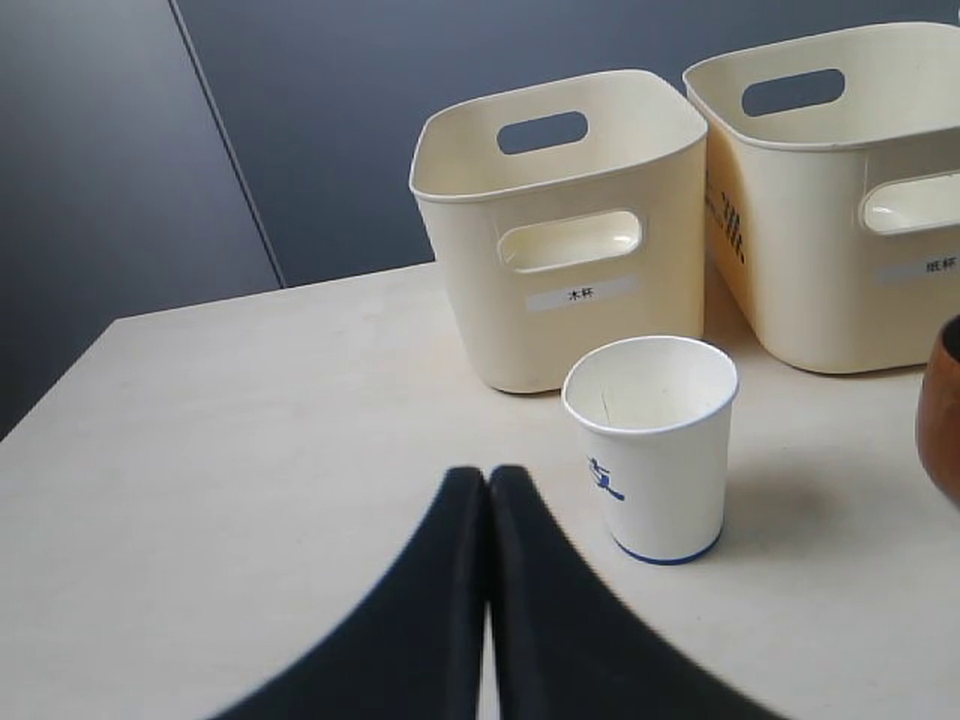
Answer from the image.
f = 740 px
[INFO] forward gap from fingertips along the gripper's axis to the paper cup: 25.4 cm
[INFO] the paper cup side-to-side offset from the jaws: Right by 9.0 cm
